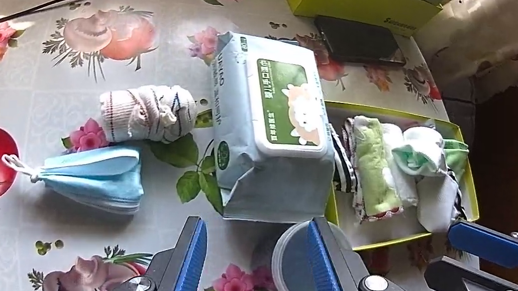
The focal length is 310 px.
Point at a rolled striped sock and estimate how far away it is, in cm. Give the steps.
Position in the image: (149, 113)
Endpoints: (149, 85), (149, 140)
Span in the image = 140 - 85 = 55 px
Physical span ≈ 4.4 cm
Distance = focal length · physical span / span in the image = 310 · 4.4 / 55 = 24.8 cm
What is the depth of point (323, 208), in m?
0.27
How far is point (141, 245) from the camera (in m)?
0.23
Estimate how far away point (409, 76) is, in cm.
45.7
